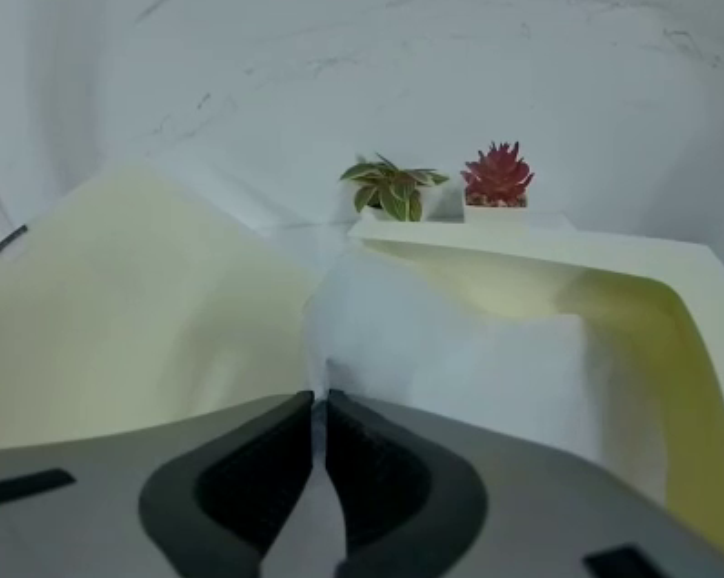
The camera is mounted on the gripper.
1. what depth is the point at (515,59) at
~0.173 meters
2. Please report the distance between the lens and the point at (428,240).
~0.156 meters
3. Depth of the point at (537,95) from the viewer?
~0.189 meters
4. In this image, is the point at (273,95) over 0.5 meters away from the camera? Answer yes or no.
No
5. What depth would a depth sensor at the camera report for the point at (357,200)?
~0.224 meters
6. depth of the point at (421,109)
~0.218 meters
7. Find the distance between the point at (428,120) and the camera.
~0.224 meters
